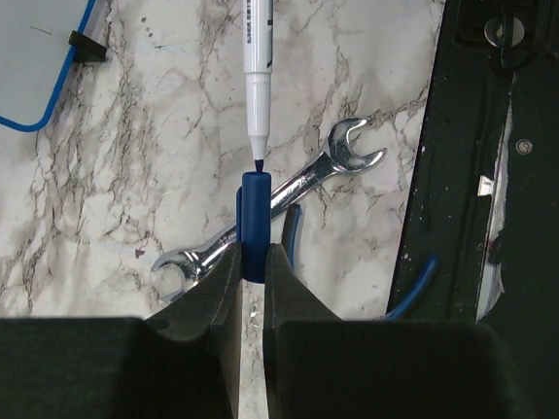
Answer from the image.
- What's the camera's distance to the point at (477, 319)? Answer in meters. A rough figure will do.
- The camera sees the point at (477, 319) at a depth of 0.28 meters.
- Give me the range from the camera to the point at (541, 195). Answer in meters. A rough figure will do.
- The point at (541, 195) is at a depth of 0.29 meters.
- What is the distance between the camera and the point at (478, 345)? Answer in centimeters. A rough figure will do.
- The estimated depth of the point at (478, 345) from the camera is 3 centimeters.
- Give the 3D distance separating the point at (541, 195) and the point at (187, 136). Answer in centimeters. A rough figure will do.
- The actual distance between the point at (541, 195) and the point at (187, 136) is close to 29 centimeters.
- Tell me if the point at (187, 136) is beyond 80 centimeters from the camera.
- no
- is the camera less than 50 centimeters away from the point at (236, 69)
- yes
